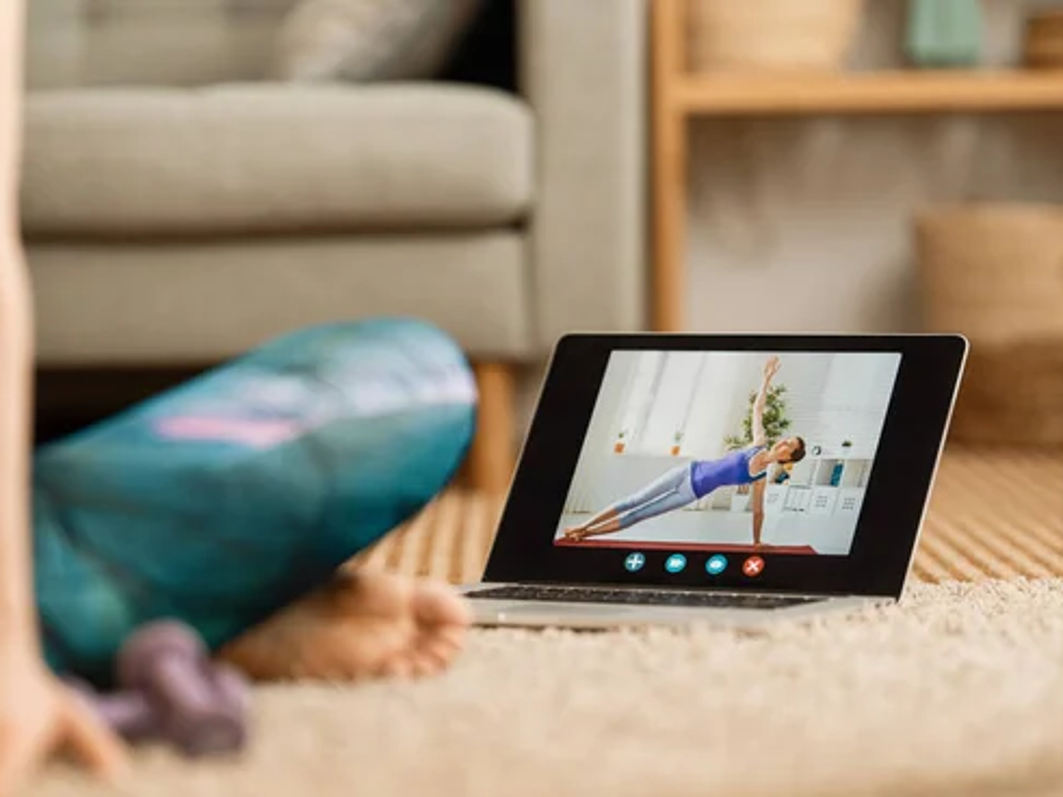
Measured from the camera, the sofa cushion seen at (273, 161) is 3.5 metres away.
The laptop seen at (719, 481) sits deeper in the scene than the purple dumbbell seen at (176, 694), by 0.6 metres.
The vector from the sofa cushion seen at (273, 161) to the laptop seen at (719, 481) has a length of 1.1 metres.
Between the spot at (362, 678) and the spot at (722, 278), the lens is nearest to the spot at (362, 678).
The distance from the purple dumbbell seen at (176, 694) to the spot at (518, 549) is 0.6 metres.
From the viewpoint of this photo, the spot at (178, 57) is 4.2 metres away.
